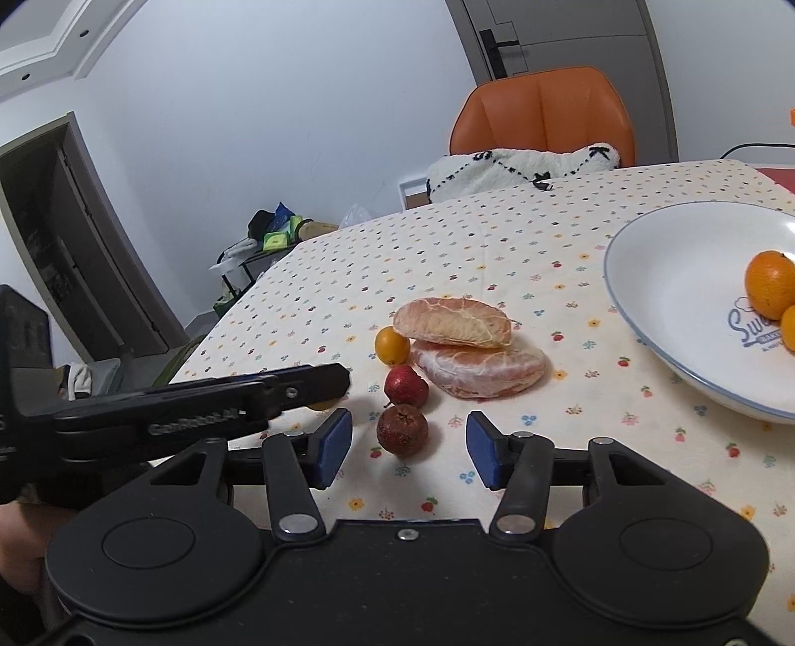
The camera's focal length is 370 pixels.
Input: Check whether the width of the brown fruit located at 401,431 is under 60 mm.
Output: Yes
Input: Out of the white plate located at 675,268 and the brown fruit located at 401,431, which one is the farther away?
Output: white plate
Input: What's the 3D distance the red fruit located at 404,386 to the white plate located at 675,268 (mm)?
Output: 196
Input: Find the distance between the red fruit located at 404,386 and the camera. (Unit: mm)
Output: 197
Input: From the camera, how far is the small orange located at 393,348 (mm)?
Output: 234
